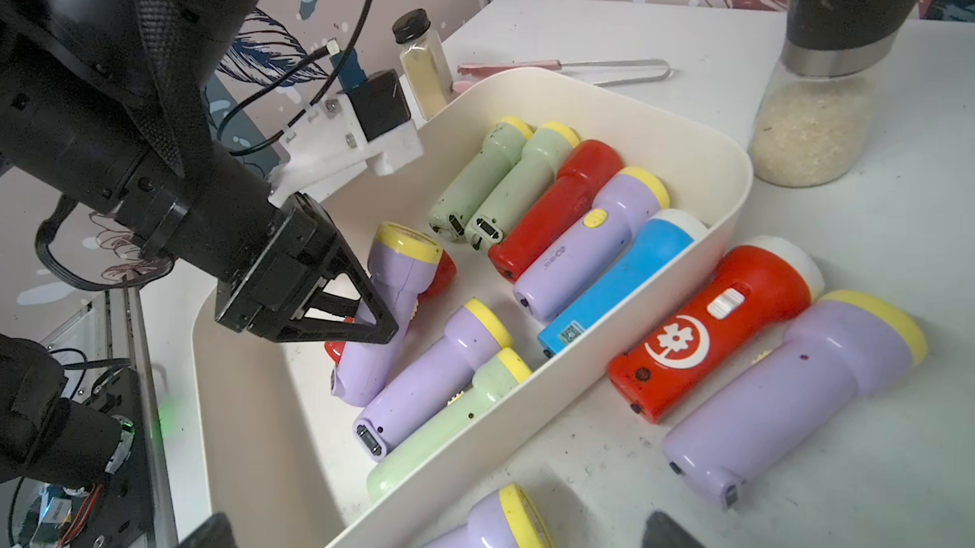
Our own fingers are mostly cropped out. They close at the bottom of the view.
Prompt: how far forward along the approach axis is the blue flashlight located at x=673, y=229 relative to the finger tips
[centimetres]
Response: 18.1 centimetres

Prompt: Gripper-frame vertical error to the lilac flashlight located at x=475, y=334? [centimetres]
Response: 4.9 centimetres down

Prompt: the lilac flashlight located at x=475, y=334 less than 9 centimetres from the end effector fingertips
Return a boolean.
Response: false

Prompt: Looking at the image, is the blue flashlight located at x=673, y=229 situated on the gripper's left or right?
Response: right

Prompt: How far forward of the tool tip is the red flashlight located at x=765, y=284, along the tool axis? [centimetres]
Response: 14.0 centimetres

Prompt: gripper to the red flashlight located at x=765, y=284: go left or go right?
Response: right

